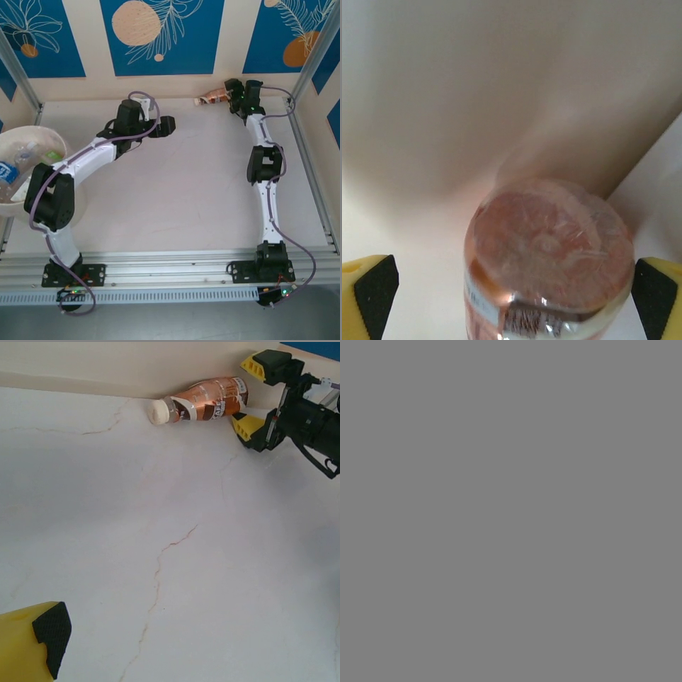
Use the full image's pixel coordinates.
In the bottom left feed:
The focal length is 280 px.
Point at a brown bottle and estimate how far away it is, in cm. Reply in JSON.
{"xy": [205, 400], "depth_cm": 40.9}
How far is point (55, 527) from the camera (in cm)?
27.0
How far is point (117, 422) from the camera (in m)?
0.370
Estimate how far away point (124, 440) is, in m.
0.362
